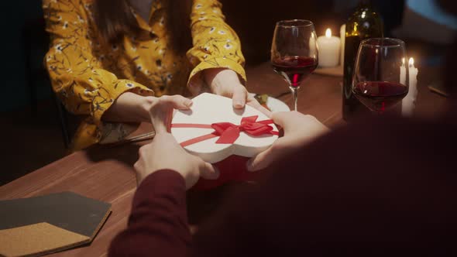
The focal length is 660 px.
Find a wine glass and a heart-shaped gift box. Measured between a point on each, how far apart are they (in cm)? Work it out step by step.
Wine glass: at (294, 52), depth ≈ 146.5 cm
Heart-shaped gift box: at (223, 136), depth ≈ 127.6 cm
Difference across the image ≈ 24.2 cm
Depth difference = 146.5 - 127.6 = 18.9 cm
Distance = √(difference across the image² + depth difference²) = √(24.2² + 18.9²) = 30.7 cm
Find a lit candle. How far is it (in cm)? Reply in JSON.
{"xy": [411, 91], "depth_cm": 150.6}
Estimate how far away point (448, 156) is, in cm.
73.8
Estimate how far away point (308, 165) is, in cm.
76.1
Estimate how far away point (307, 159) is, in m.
0.763
